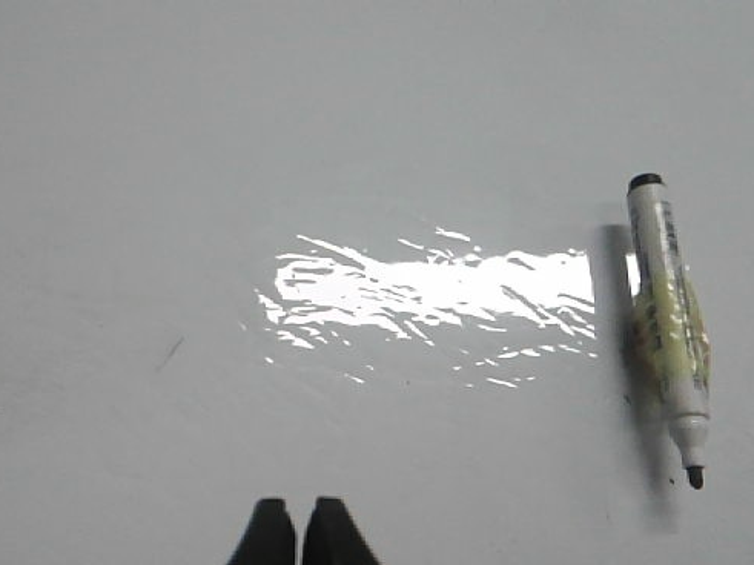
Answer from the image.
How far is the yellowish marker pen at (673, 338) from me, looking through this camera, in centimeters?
It's roughly 28.5 cm from the lens.

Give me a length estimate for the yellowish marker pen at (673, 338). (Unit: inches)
My estimate is 4.7 in.

